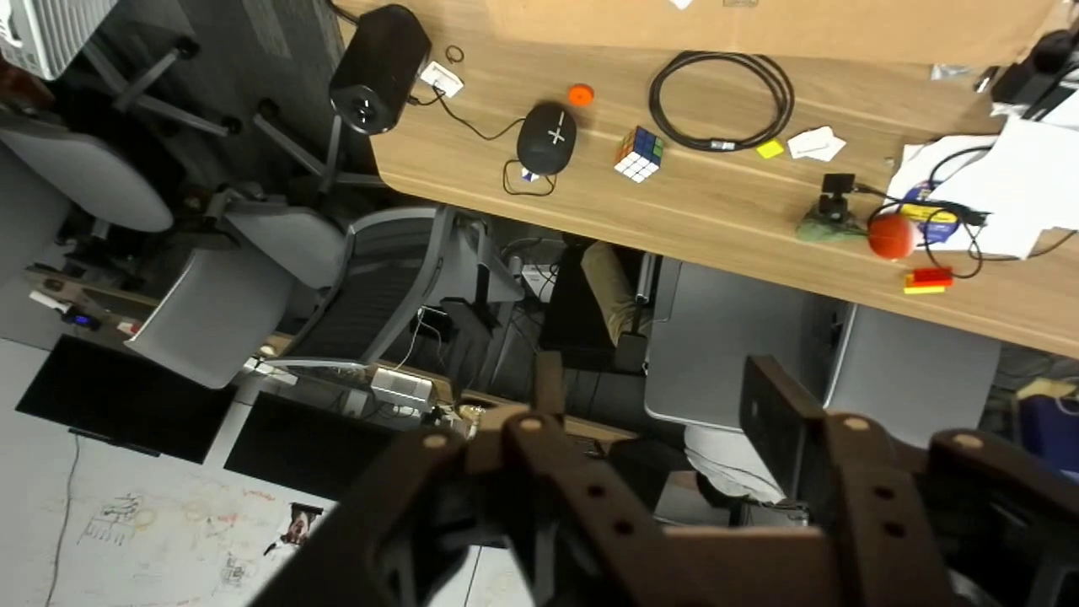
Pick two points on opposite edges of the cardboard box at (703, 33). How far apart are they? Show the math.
Real span ≈ 46.1 cm
Endpoints: (498, 33), (1042, 33)
Apparent span = 1042 - 498 = 544 px
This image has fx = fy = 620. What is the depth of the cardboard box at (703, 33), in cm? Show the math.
Distance from the camera = focal length · real span / apparent span = 620 · 46.1 / 544 = 52.5 cm
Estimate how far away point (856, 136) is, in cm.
97.4
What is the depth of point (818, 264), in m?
1.266
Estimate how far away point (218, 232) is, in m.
2.285
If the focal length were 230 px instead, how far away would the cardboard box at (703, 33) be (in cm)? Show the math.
Distance from the camera = focal length · real span / apparent span = 230 · 46.1 / 544 = 19.5 cm
